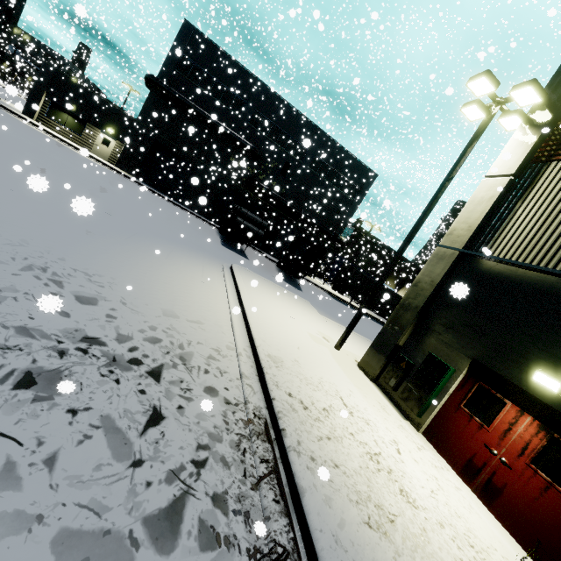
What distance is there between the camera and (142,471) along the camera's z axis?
2836 mm

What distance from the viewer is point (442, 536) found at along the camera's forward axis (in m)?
4.03

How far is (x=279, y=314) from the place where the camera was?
34.2 ft

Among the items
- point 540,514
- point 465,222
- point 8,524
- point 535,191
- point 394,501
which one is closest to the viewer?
point 8,524

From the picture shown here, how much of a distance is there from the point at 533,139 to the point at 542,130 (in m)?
0.28

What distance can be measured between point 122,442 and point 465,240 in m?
9.53

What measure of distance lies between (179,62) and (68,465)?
33959 mm

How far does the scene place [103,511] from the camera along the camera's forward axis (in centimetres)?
237

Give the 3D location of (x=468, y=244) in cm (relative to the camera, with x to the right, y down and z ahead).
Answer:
(561, -109, 837)

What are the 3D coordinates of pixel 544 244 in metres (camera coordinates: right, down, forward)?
(6.33, -0.85, 6.72)

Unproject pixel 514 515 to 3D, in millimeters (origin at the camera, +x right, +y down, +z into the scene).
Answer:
(4320, 4336, 5168)

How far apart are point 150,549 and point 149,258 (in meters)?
7.97

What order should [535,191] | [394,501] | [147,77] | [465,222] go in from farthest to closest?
1. [147,77]
2. [465,222]
3. [535,191]
4. [394,501]

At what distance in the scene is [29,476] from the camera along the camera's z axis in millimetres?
2305

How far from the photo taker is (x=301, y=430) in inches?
177

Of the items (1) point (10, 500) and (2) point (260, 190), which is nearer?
(1) point (10, 500)

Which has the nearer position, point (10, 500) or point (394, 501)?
point (10, 500)

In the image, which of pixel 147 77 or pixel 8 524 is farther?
pixel 147 77

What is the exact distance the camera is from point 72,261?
19.7ft

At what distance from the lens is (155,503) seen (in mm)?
2631

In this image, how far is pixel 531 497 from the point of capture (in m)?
5.10

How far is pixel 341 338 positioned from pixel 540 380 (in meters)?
5.58

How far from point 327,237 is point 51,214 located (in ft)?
99.0
